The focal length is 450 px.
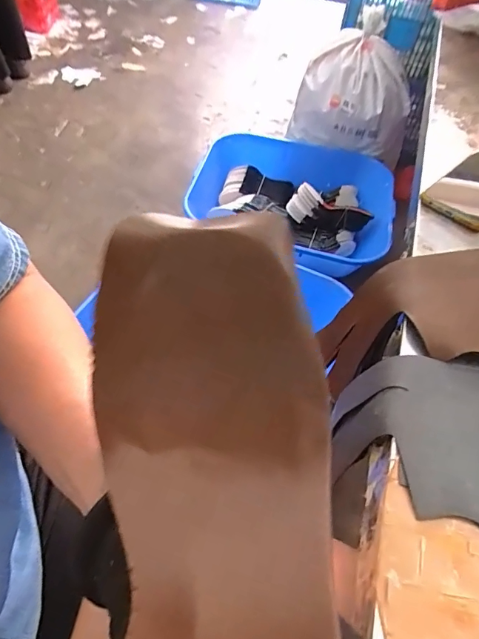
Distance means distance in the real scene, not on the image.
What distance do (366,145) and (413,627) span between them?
4.729ft

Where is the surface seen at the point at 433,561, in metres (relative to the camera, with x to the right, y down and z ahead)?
(0.115, 0.143, 0.266)

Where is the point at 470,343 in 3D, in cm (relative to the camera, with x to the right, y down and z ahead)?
(18.1, 1.9, 34.8)

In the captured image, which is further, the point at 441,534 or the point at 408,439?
the point at 408,439

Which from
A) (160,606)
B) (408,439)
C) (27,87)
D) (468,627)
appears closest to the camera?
(160,606)

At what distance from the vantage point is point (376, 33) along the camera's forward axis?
1.374 meters

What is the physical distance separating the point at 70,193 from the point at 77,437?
1525 millimetres

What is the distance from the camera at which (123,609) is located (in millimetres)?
179

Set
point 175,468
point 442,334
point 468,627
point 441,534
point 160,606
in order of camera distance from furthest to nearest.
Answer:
point 442,334 > point 441,534 > point 468,627 > point 175,468 > point 160,606

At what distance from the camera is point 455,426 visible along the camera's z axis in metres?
0.316

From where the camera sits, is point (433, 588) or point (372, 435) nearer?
point (433, 588)

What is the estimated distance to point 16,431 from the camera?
260 mm

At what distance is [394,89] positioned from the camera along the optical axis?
1357 mm

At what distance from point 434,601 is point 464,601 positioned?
0.017m

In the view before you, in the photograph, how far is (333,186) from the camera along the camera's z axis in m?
1.586

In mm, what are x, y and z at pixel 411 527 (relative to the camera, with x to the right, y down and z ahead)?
(107, 128, 277)

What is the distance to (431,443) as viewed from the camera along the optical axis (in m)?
0.308

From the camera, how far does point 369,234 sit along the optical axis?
4.356ft

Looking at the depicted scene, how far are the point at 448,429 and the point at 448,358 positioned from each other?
0.063 meters

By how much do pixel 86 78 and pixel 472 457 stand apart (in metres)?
2.254

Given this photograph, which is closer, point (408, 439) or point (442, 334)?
point (408, 439)

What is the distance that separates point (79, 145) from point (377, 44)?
1.117 metres

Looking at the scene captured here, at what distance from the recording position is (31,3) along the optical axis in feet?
6.923
